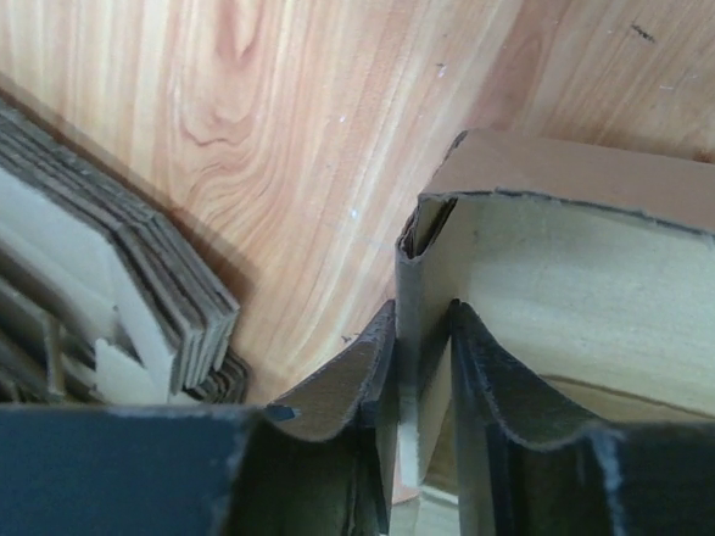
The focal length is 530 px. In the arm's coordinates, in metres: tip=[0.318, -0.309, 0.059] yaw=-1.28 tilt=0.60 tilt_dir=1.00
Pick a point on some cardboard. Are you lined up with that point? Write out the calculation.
Cardboard: pixel (714, 291)
Going straight down, the gripper lands at: (462, 268)
Offset right in the image ≈ 0.074 m
Offset up in the image ≈ 0.004 m
Image right, in the arm's axes = (cos(yaw), sin(yaw)) = (cos(-1.28), sin(-1.28)) = (0.287, -0.958)
Image up, in the arm's axes = (-sin(yaw), cos(yaw)) = (0.958, 0.287)
Move = offset right * image right + offset up * image up = 0.074 * (0.287, -0.958) + 0.004 * (0.958, 0.287) = (0.025, -0.070) m
Goal = tip + move = (0.318, -0.309) + (0.025, -0.070) = (0.343, -0.379) m
Length of the move = sqrt(0.025^2 + (-0.070)^2) = 0.074 m
Lined up (within 0.02 m)? 0.074 >= 0.02, so no
